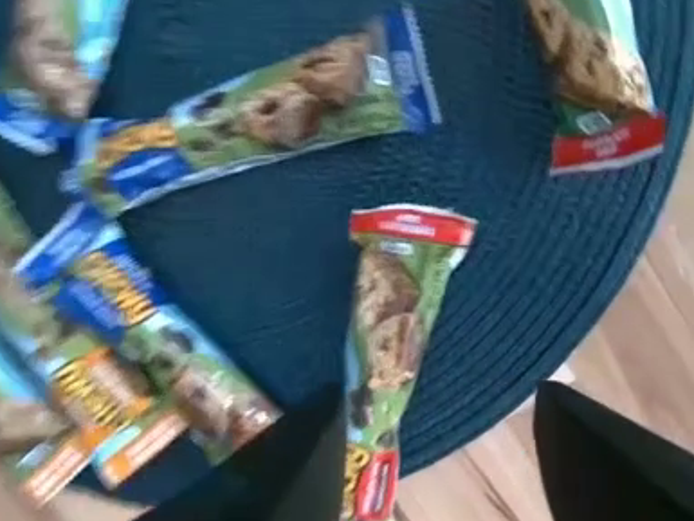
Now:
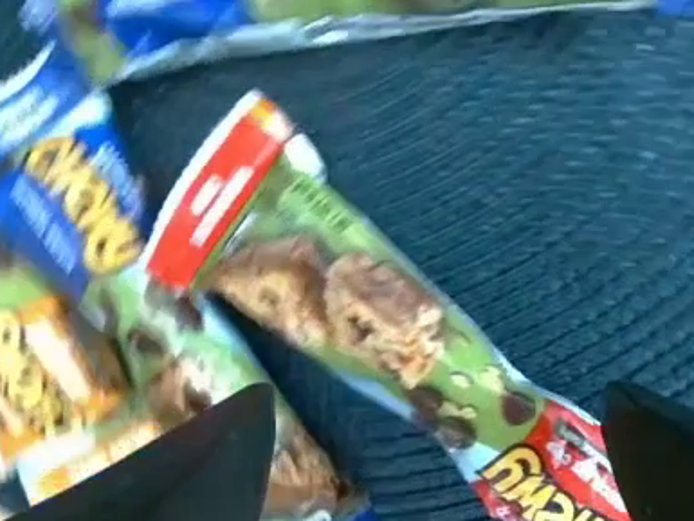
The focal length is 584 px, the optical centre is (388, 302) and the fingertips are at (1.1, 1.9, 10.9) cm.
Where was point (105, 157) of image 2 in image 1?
[123, 259]
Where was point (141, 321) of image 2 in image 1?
[158, 350]
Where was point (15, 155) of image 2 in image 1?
[68, 266]
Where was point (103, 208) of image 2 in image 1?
[126, 288]
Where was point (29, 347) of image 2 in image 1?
[93, 379]
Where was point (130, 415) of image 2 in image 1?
[161, 409]
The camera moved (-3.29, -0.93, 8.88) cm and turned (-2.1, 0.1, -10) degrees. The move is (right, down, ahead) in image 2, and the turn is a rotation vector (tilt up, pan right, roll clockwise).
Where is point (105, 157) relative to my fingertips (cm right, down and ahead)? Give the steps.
In image 1: (123, 259)
Lens distortion: small
Corrected for the turn = (123, 259) rotated by (2.1, -0.1, 10) degrees = (134, 192)
Shift in y = 192 - 157 = 35 px
Pixels from centre = 192 - 302 = -110 px
Depth = (focal length * move down - pixels from centre * move ahead) / shift = (584 * (-0.93) - (-110) * 8.88) / 35 = (-543.12 - (-976.8)) / 35 = 433.68 / 35 = 12.4 cm
Right of the camera = (x - centre x) * depth / focal length = (105 - 388) * 12.4 / 584 = -6.0 cm
Down from the camera = (y - centre y) * depth / focal length = (157 - 302) * 12.4 / 584 = -3.1 cm
Offset = (right, down, depth) - fingertips = (-6.0, -3.1, 12.4) - (1.1, 1.9, 10.9) = (-7.1, -5.0, 1.5) cm
Would closing now pinch that exact spot? no
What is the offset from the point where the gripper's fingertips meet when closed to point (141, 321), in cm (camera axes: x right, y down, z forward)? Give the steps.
In image 1: (158, 350)
Lens distortion: small
Corrected for the turn = (158, 350) rotated by (2.1, -0.1, 10) degrees = (154, 288)
Shift in y = 288 - 321 = -33 px
Pixels from centre = 288 - 302 = -14 px
Depth = (focal length * move down - pixels from centre * move ahead) / shift = (584 * (-0.93) - (-14) * 8.88) / (-33) = (-543.12 - (-124.32)) / (-33) = -418.8 / (-33) = 12.7 cm
Right of the camera = (x - centre x) * depth / focal length = (141 - 388) * 12.7 / 584 = -5.4 cm
Down from the camera = (y - centre y) * depth / focal length = (321 - 302) * 12.7 / 584 = 0.4 cm
Offset = (right, down, depth) - fingertips = (-5.4, 0.4, 12.7) - (1.1, 1.9, 10.9) = (-6.5, -1.5, 1.8) cm
Would closing now pinch that exact spot? no
